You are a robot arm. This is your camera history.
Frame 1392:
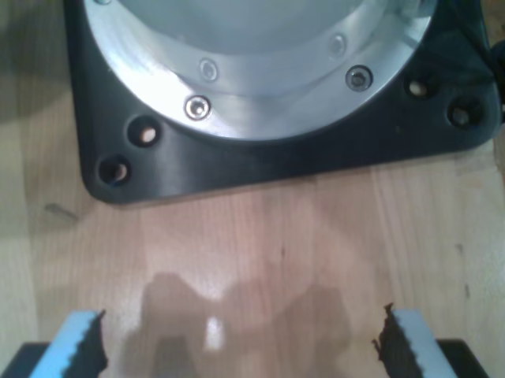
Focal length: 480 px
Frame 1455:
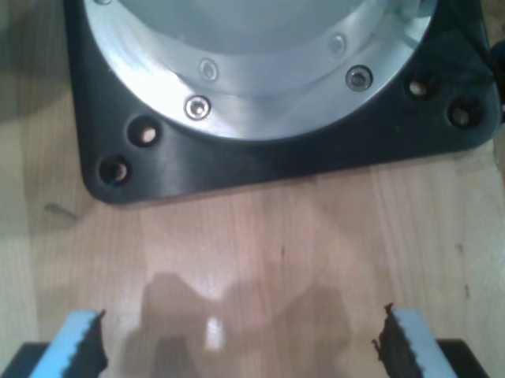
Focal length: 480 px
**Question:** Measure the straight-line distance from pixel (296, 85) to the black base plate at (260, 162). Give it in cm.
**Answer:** 3.7 cm

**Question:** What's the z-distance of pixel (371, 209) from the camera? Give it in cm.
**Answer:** 16.7 cm

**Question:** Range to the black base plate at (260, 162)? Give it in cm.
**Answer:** 15.6 cm

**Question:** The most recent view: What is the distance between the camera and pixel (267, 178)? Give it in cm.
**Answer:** 16.7 cm

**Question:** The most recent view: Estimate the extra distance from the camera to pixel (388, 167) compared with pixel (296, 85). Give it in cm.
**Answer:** 4.3 cm

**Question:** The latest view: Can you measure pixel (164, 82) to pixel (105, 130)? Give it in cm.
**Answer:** 3.2 cm

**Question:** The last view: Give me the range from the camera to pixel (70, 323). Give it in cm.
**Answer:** 11.7 cm

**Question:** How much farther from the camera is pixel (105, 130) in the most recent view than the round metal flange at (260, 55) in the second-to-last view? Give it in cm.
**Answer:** 7.0 cm

